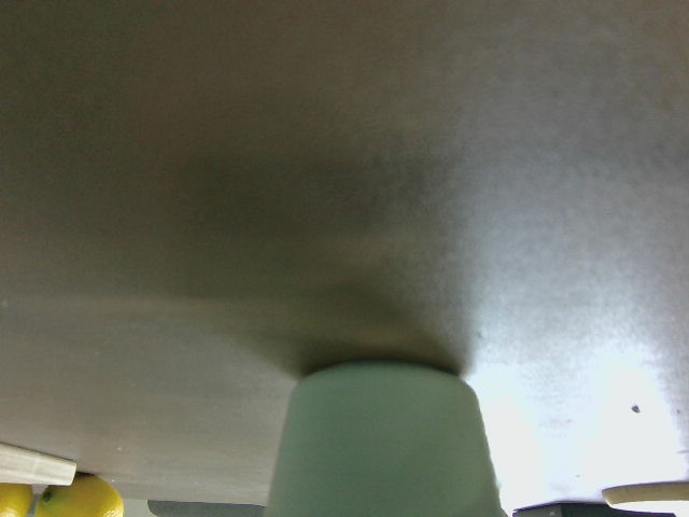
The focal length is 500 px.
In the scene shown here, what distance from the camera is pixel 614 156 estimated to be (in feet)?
0.21

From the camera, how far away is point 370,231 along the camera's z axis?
0.08 meters

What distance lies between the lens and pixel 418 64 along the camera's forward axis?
5.2 centimetres

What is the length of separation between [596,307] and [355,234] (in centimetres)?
5.6

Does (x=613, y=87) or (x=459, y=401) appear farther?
(x=459, y=401)

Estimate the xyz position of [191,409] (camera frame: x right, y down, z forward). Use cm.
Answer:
(-6.3, 6.2, 20.3)

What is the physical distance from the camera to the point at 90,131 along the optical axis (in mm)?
63

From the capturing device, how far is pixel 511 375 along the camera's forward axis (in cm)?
14.6

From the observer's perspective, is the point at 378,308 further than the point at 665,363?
No

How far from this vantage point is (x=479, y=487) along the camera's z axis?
0.401 feet

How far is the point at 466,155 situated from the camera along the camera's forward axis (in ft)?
0.21

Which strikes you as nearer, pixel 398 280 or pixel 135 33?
pixel 135 33

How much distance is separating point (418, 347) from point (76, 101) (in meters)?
0.10

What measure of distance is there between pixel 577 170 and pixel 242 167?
45 millimetres

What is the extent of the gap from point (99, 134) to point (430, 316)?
0.244 ft

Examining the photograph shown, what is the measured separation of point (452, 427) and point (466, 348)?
21 millimetres

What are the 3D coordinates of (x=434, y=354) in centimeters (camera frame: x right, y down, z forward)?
(2.4, 2.6, 13.4)

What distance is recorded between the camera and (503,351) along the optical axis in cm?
12.9

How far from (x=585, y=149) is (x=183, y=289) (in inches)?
3.07

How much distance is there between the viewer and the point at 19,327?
0.415ft

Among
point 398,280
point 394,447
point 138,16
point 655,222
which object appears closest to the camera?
point 138,16

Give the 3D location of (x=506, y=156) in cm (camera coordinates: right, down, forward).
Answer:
(2.1, -1.3, 6.4)

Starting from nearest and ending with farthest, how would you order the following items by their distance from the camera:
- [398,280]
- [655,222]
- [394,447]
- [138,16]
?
[138,16], [655,222], [398,280], [394,447]
